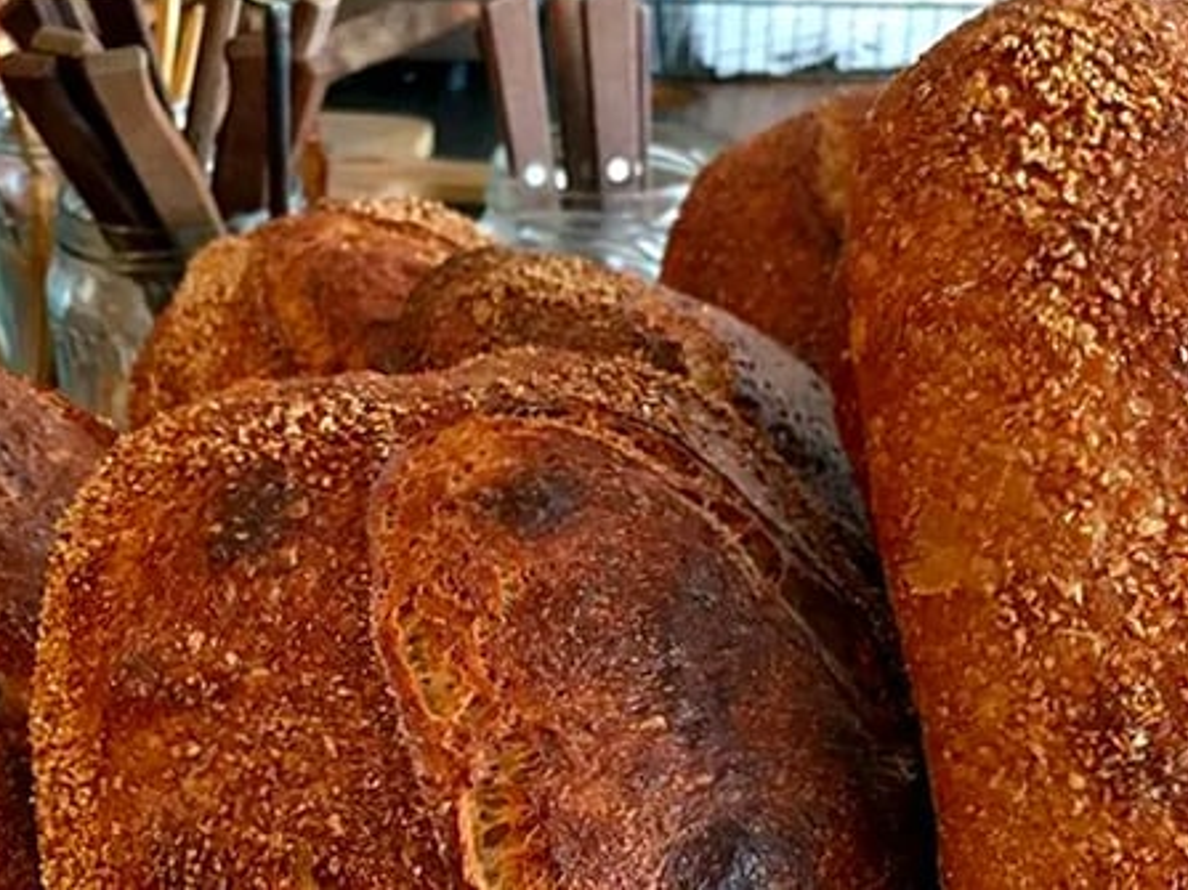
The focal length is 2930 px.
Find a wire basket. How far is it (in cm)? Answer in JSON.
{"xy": [838, 22], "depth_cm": 174.2}
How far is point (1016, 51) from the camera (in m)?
0.823
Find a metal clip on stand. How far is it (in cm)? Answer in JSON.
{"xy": [277, 19], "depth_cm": 108.2}
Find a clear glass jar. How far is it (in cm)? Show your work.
Pixel: (17, 232)
Opposite edges: (1, 86), (27, 375)
Size in pixels = sqrt((27 - 1)^2 + (375 - 86)^2) = 290 px
Real size ≈ 12.1 cm
Depth = focal length * real size / size in pixels = 2930 * 12.1 / 290 = 122.3 cm
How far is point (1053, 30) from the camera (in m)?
0.824
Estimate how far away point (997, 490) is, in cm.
76.9
